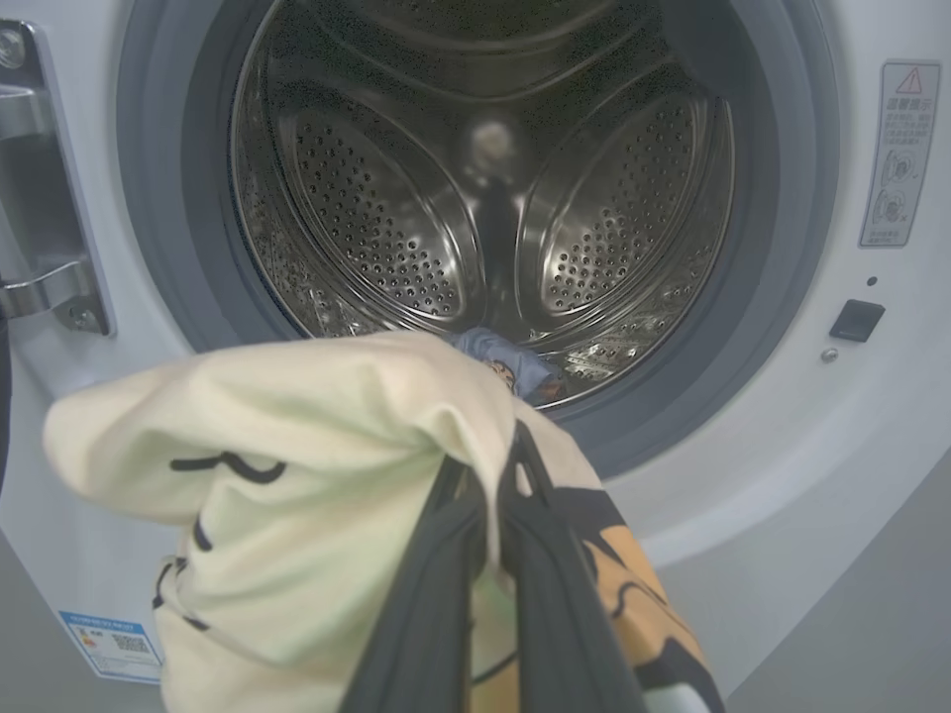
Question: Dragging the mouse pointer from the steel drum to the steel hinge in this image, which way would it move, left or right?
Answer: left

Question: Would the steel drum lead if the steel hinge and the steel drum got reeled in toward the camera together?
Answer: no

Question: Which way do you tap the steel hinge, left or right in this view, to close the gap between it and the steel drum?
Answer: right

